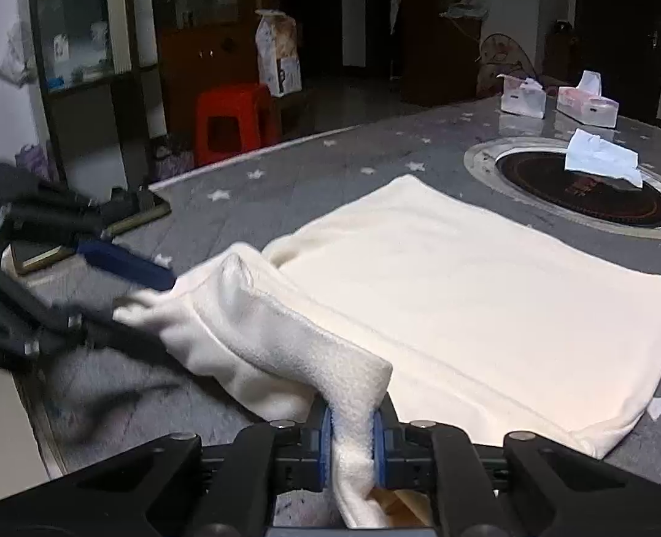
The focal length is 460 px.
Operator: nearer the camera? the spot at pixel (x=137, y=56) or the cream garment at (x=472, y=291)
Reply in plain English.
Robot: Should be the cream garment at (x=472, y=291).
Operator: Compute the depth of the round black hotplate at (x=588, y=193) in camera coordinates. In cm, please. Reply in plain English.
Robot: The camera is 47.0 cm from the round black hotplate at (x=588, y=193).
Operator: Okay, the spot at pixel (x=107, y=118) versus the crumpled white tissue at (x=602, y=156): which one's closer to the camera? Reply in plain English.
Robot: The closer one is the crumpled white tissue at (x=602, y=156).
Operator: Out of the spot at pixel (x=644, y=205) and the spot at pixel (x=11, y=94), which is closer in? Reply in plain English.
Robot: The spot at pixel (x=644, y=205) is closer to the camera.
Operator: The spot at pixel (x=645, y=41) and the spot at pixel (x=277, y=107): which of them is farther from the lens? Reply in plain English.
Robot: The spot at pixel (x=645, y=41), I'd say.
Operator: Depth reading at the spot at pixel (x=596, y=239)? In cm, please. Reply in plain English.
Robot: It's about 36.7 cm away.
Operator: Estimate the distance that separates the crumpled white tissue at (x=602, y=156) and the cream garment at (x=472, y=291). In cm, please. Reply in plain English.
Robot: approx 45.2 cm
